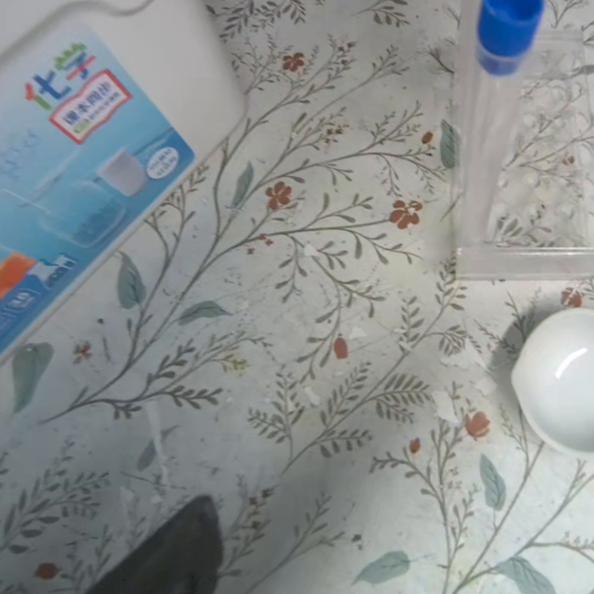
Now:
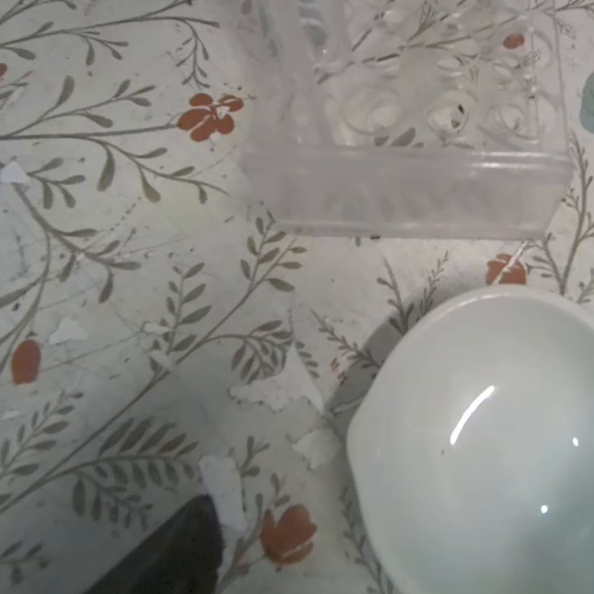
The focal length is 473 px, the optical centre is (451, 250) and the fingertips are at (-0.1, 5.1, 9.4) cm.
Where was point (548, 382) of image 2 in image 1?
out of view
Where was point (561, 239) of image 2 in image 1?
out of view
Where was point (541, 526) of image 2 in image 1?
out of view
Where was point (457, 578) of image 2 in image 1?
[564, 434]
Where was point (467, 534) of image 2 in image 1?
[567, 416]
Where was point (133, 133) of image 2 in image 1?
[367, 225]
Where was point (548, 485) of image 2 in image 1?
out of view
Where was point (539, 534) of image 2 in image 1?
out of view
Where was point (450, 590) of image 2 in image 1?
[561, 439]
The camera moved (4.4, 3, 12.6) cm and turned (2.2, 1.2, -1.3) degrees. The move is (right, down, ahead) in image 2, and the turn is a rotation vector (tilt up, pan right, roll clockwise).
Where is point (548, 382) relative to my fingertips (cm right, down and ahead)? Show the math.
Match in image 1: out of view, so can't triangulate
Depth by eye ≈ 11.3 cm
Right of the camera ≈ 2.3 cm
Down from the camera ≈ 2.9 cm
From the fingertips = (right, down, depth) - fingertips = (2.3, 2.9, 11.3) - (-0.1, 5.1, 9.4) = (2.4, -2.2, 1.9) cm
Between the fingers? no
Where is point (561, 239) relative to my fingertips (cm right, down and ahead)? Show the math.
Match in image 1: out of view, so can't triangulate
Depth by eye ≈ 14.1 cm
Right of the camera = (x - centre x) * depth / focal length = (561 - 451) * 14.1 / 473 = 3.3 cm
Down from the camera = (y - centre y) * depth / focal length = (239 - 250) * 14.1 / 473 = -0.3 cm
From the fingertips = (right, down, depth) - fingertips = (3.3, -0.3, 14.1) - (-0.1, 5.1, 9.4) = (3.4, -5.4, 4.7) cm
Between the fingers? no
